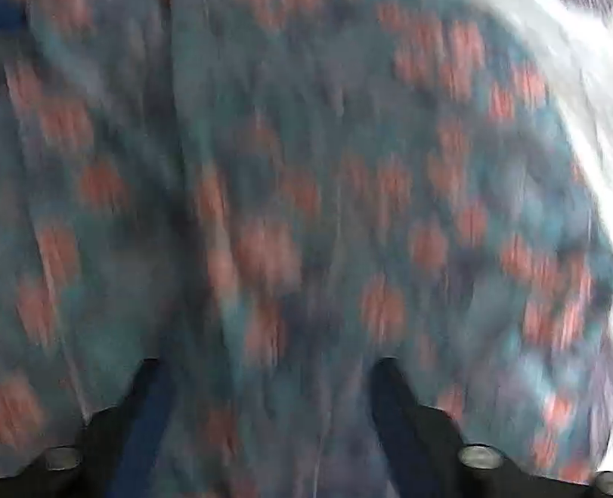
- Is point x=370, y=29 nearer the camera than point x=393, y=341 is?
- no
- Is point x=2, y=213 nearer the camera than point x=382, y=355 is?
- yes
- What's the z-distance of point x=28, y=212 from the camera? (in m) Round it.
- It's about 0.11 meters away.
- How far is point x=393, y=341 to point x=135, y=147? (in m) Round it.
- Approximately 0.10 meters.
- So how far away from us is point x=135, y=147 in this picture? (in m) Round it.
- 0.13 meters.
- For the log: distance between point x=382, y=355 and point x=118, y=197? (in m) Round it.
- About 0.09 meters, straight-line.
